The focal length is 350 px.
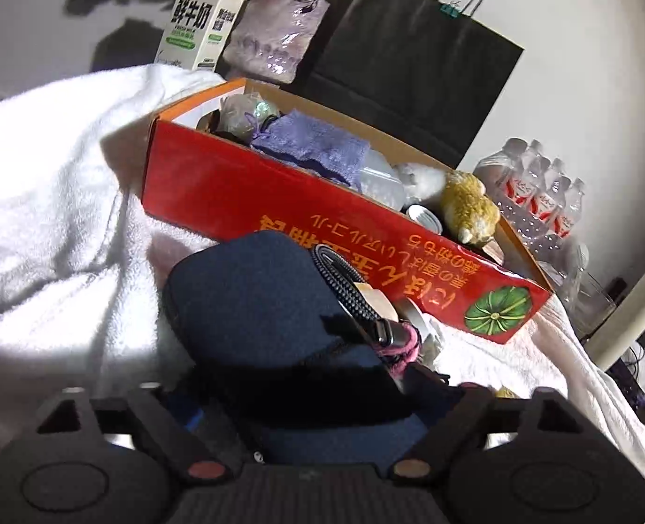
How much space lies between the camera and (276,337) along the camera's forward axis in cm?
13.1

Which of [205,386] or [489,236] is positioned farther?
[489,236]

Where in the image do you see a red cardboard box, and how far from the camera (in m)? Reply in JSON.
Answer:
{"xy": [240, 196], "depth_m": 0.213}

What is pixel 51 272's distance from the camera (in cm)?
12.9

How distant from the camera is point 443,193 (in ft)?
1.18

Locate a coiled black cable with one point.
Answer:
(348, 286)

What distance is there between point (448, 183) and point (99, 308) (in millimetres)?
346

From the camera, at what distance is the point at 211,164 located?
0.20 metres

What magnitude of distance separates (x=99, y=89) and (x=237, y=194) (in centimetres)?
19.7

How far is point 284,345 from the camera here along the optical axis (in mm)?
130

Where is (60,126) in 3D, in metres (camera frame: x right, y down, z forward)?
(-0.218, -0.119, 0.217)

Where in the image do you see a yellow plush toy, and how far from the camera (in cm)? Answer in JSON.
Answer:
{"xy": [470, 206], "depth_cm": 33.2}

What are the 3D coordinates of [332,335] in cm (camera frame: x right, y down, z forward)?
(0.4, 2.9, 13.5)

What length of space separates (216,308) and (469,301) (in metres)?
0.20

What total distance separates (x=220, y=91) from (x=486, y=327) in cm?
32.6

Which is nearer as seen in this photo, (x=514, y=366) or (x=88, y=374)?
(x=88, y=374)

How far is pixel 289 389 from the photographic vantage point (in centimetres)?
11.9

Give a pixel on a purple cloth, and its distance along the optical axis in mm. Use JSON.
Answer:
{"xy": [315, 150], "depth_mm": 293}

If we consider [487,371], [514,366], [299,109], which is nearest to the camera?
[487,371]

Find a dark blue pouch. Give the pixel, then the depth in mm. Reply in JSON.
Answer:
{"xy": [258, 315], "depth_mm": 136}

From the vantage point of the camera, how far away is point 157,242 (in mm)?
209

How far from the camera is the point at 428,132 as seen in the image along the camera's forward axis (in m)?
0.47
